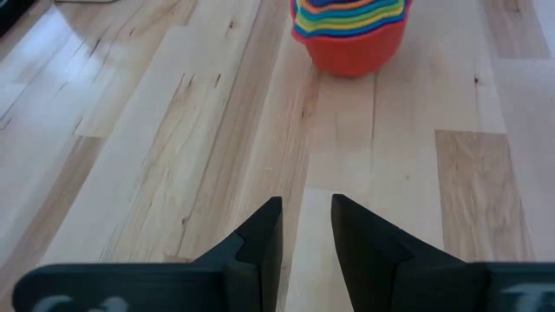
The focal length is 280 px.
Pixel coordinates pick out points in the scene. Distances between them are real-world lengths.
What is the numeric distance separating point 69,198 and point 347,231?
0.742 feet

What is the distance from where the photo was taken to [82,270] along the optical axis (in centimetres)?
3.5

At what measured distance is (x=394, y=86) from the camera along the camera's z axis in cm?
22.6

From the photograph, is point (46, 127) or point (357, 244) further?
point (46, 127)

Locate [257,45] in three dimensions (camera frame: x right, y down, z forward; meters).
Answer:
(-0.023, -0.111, 0.273)

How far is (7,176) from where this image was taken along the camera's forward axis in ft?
0.77

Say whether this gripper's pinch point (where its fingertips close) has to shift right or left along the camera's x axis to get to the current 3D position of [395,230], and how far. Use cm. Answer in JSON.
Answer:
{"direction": "right", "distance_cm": 2.1}

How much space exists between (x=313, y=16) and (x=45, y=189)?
0.813 feet

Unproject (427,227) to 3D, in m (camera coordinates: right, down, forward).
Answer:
(0.089, 0.042, 0.170)

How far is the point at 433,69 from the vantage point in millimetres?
229

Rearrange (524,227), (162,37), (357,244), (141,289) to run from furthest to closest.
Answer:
(162,37) > (524,227) > (357,244) > (141,289)

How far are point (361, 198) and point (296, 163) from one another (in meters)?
0.05

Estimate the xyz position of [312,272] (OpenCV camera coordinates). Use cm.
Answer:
(1.9, 6.8, 16.7)

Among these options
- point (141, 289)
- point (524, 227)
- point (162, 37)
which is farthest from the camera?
point (162, 37)

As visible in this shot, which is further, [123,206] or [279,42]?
[279,42]

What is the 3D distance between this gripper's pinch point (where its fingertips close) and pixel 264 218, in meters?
0.03

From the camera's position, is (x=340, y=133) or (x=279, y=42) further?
(x=279, y=42)

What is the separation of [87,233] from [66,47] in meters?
0.24

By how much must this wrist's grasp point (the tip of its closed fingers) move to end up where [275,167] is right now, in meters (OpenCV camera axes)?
(-0.014, -0.013, 0.095)

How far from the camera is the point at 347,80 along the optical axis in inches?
9.28

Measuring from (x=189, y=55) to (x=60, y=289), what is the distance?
0.28 metres

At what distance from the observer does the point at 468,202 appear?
17.4 centimetres

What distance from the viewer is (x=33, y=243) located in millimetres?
202

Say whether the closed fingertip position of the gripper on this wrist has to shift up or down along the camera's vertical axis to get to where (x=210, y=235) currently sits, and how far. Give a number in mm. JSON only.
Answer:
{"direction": "down", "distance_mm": 32}

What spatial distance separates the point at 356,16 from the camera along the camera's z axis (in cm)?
18.9

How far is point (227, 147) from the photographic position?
21.9cm

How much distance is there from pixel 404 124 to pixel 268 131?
0.336 feet
